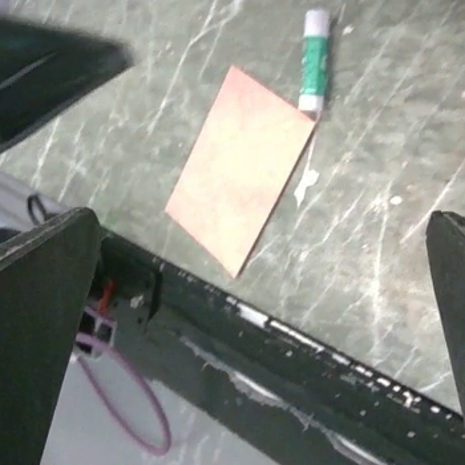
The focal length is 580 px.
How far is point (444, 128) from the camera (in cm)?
42.4
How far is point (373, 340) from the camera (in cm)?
45.5
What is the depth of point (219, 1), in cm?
54.8
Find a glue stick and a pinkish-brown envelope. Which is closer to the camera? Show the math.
Glue stick: at (315, 31), depth ≈ 47.2 cm
Pinkish-brown envelope: at (253, 137), depth ≈ 52.1 cm
Comparison: 47.2 < 52.1
Closer to the camera: glue stick
